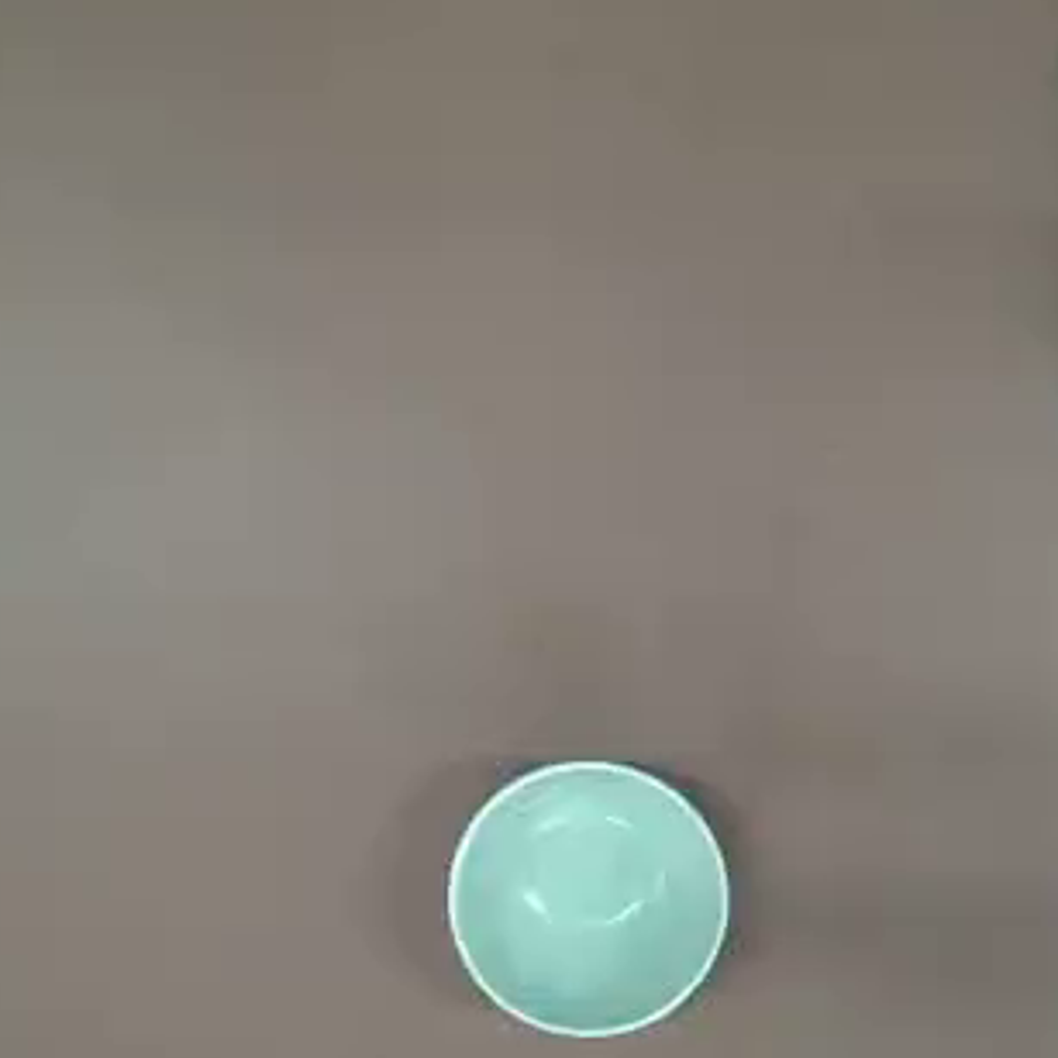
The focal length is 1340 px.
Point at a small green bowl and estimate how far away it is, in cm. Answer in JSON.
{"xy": [587, 904], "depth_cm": 62.3}
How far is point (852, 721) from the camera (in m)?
0.62
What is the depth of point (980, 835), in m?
0.62
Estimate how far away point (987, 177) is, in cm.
59.9
